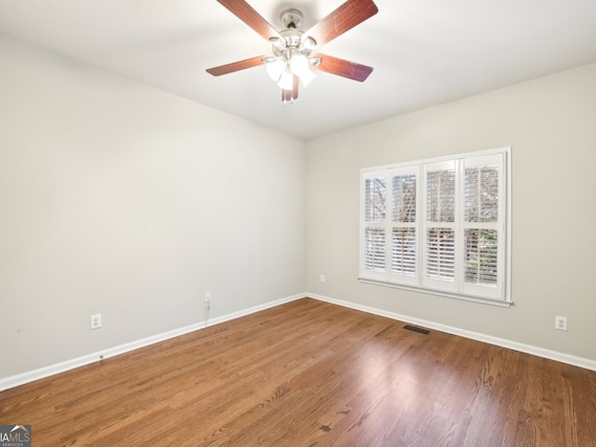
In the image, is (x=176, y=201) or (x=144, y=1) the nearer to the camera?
(x=144, y=1)

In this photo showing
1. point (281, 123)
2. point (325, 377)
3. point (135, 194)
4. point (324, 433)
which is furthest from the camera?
point (281, 123)

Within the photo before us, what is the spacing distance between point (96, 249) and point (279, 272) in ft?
7.69

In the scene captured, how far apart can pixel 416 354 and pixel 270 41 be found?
290cm

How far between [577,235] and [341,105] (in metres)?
2.59

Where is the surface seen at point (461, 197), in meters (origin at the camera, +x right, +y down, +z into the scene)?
(1.79, -0.29, 3.12)

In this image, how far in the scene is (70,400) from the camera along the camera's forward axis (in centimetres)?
201

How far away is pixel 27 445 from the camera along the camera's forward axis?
159cm

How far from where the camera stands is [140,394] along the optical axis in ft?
6.88

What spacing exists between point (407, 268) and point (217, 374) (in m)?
2.46

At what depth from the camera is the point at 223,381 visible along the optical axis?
2.27m

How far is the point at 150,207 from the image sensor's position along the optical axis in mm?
2942

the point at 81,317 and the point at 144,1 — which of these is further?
the point at 81,317

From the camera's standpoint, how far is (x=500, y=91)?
2905 mm

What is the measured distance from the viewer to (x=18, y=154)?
2.20 meters

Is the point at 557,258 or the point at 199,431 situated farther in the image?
the point at 557,258

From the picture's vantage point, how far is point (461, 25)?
78.6 inches

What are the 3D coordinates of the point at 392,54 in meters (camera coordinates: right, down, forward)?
(0.78, -1.39, 2.35)

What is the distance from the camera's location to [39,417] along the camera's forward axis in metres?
1.83

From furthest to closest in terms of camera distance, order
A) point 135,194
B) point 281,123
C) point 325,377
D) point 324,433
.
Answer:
point 281,123 > point 135,194 > point 325,377 > point 324,433

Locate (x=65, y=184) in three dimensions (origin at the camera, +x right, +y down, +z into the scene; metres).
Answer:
(-1.96, -0.33, 2.43)

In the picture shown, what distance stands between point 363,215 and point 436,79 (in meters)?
1.84

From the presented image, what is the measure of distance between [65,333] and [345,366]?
2403 mm
